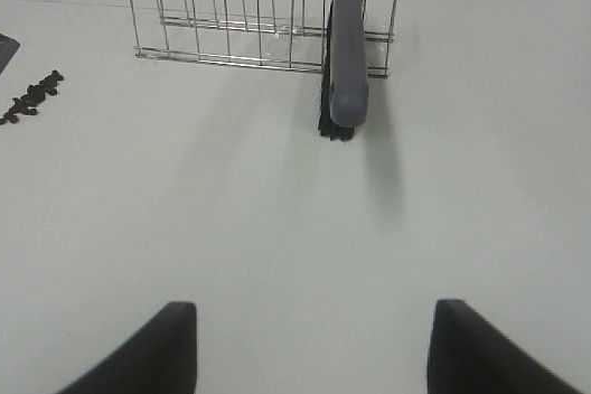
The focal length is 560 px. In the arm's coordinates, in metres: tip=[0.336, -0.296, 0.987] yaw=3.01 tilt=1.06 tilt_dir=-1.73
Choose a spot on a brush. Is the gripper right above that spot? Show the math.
Brush: pixel (345, 46)
Where the gripper would land: below the picture
Offset right in the picture ≈ 0.041 m
Offset up in the picture ≈ 0.315 m
Picture right, in the arm's axes = (cos(yaw), sin(yaw)) = (cos(3.01), sin(3.01)) = (-0.991, 0.131)
Picture up, in the arm's axes = (-sin(yaw), cos(yaw)) = (-0.131, -0.991)
Move = offset right × picture right + offset up × picture up = 0.041 × (-0.991, 0.131) + 0.315 × (-0.131, -0.991) = (-0.082, -0.307) m
Target = tip + move = (0.336, -0.296) + (-0.082, -0.307) = (0.254, -0.603) m
Distance to move = √((-0.082)² + (-0.307)²) = 0.318 m
Lined up (within 0.02 m)? 0.318 ≥ 0.02, so no
